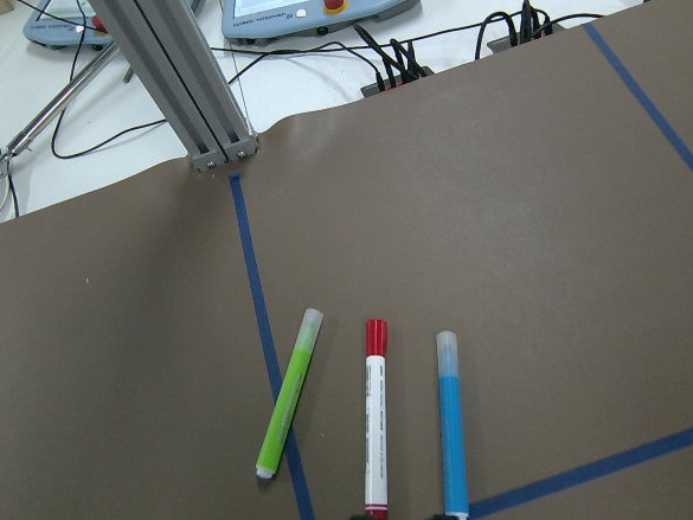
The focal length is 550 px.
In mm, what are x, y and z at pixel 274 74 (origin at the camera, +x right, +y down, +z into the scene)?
(-103, -265, 775)

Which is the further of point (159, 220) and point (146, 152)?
point (146, 152)

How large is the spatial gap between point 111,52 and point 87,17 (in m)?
0.14

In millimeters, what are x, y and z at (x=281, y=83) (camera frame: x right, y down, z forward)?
(-91, -248, 764)

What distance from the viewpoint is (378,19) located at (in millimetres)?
780

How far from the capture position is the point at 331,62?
0.76m

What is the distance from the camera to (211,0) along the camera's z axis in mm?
891

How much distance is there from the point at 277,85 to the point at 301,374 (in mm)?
470

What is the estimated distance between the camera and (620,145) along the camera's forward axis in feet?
1.61

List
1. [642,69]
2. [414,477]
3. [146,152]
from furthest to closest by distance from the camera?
[146,152] > [642,69] > [414,477]

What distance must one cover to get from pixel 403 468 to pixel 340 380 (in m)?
0.08

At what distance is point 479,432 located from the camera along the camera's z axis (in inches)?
15.77

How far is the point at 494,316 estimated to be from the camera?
1.443 feet

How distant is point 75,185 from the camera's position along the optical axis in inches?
29.47

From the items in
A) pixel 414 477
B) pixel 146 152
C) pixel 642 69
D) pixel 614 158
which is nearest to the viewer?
pixel 414 477

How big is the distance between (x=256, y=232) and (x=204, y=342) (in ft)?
0.38

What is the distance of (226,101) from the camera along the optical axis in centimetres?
50.4

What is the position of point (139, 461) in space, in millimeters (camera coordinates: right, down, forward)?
(-165, 160, 440)

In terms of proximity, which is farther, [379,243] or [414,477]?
[379,243]

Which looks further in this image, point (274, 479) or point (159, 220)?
point (159, 220)

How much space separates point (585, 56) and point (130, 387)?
1.766ft

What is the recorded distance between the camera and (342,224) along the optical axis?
0.51 metres

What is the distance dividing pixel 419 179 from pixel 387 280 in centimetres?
10.9
